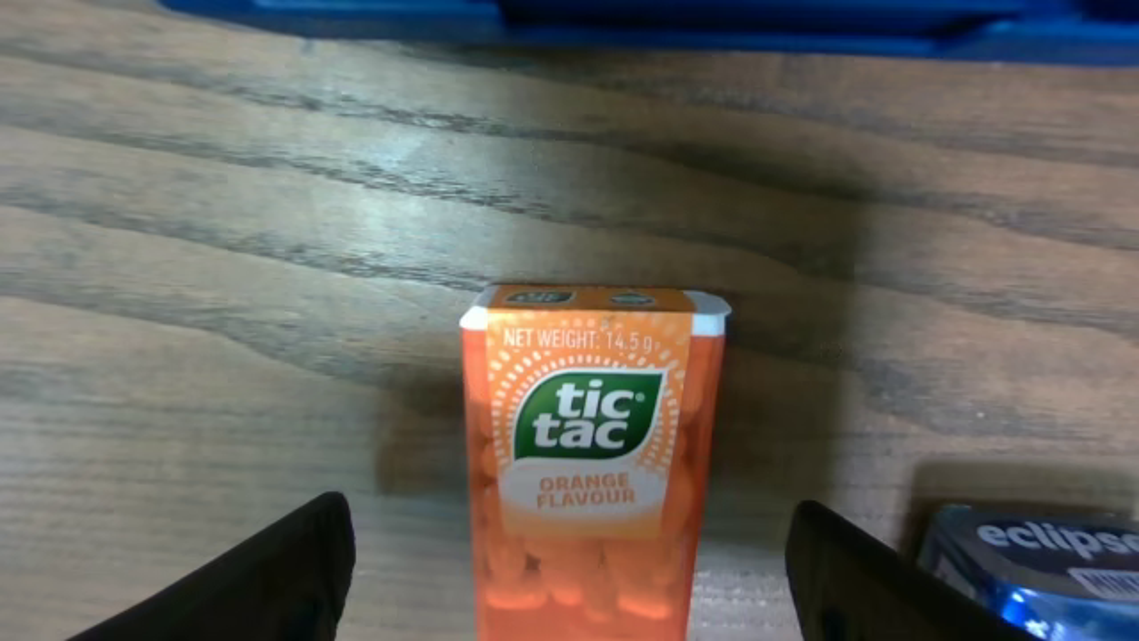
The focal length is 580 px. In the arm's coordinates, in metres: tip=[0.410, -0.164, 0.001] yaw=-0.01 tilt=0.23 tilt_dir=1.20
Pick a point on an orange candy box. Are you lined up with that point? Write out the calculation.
Orange candy box: pixel (597, 444)
Where the gripper would land: (558, 535)
Error right in the picture ≈ 0.006 m
Error up in the picture ≈ 0.019 m
Picture right, in the arm's axes = (cos(yaw), sin(yaw)) = (cos(-0.01), sin(-0.01)) = (1.000, -0.010)
Picture up, in the arm's axes = (-sin(yaw), cos(yaw)) = (0.010, 1.000)
Move = error right × picture right + error up × picture up = 0.006 × (1.000, -0.010) + 0.019 × (0.010, 1.000) = (0.006, 0.019) m
Target = tip + move = (0.410, -0.164) + (0.006, 0.019) = (0.416, -0.145) m
Length of the move = √(0.006² + 0.019²) = 0.01992 m
Lined up (within 0.02 m)? 0.01992 < 0.02, so yes
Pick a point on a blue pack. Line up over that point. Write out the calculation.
Blue pack: pixel (1043, 552)
Where the gripper would land: (558, 535)
Error right in the picture ≈ 0.079 m
Error up in the picture ≈ 0.000 m
Picture right, in the arm's axes = (cos(yaw), sin(yaw)) = (cos(-0.01), sin(-0.01)) = (1.000, -0.010)
Picture up, in the arm's axes = (-sin(yaw), cos(yaw)) = (0.010, 1.000)
Move = error right × picture right + error up × picture up = 0.079 × (1.000, -0.010) + 0.000 × (0.010, 1.000) = (0.079, -0.001) m
Target = tip + move = (0.410, -0.164) + (0.079, -0.001) = (0.489, -0.165) m
Length of the move = √(0.079² + (-0.001)²) = 0.079 m
Lined up already (within 0.02 m)? 0.079 ≥ 0.02, so no
